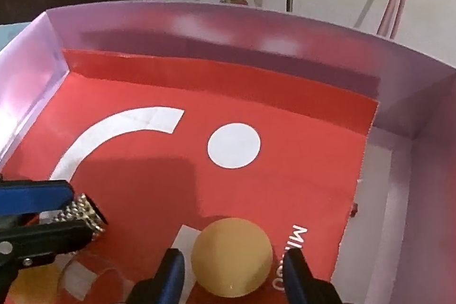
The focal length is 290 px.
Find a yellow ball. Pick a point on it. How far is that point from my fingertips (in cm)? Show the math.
Where the fingertips would meet: pixel (234, 262), depth ≈ 12.9 cm
Yellow ball: pixel (232, 256), depth ≈ 11.7 cm
Ahead = object depth - fingertip depth = 11.7 - 12.9 = -1.2 cm
Right of the fingertips ≈ -0.1 cm
Down from the fingertips ≈ -0.6 cm
Total distance = sqrt(ahead^2 + right^2 + down^2) = sqrt((-1.2)^2 + (-0.1)^2 + (-0.6)^2) = 1.3 cm
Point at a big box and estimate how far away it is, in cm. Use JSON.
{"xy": [440, 157], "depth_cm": 11.9}
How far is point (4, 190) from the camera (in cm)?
11.6
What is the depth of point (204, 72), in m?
0.179
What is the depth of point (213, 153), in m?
0.174
